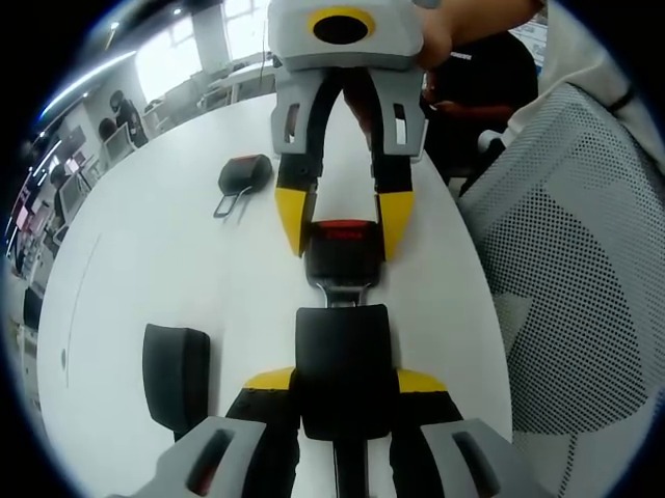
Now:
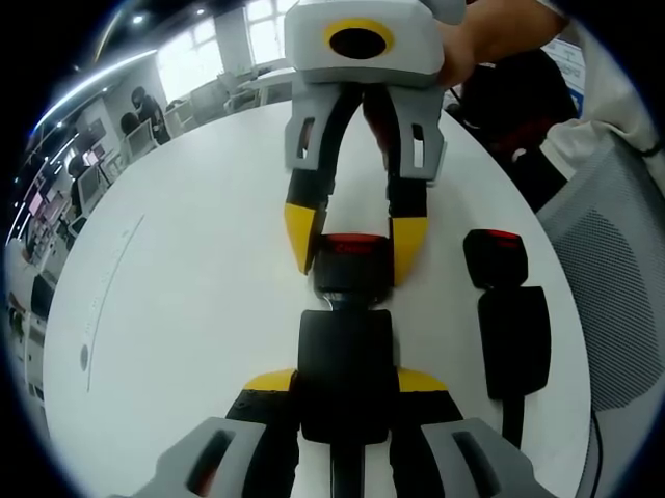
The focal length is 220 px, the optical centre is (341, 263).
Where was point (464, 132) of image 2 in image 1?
hidden
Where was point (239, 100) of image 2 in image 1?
[212, 98]
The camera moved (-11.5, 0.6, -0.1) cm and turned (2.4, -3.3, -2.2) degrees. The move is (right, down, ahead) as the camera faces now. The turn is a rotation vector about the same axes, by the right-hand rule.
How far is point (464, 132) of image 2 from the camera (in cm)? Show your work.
In image 1: hidden, so can't triangulate
Depth by eye ≈ 31.5 cm
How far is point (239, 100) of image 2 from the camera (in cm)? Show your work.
In image 1: (212, 98)
Lens distortion: too large to triangulate
Depth by eye ≈ 157.3 cm
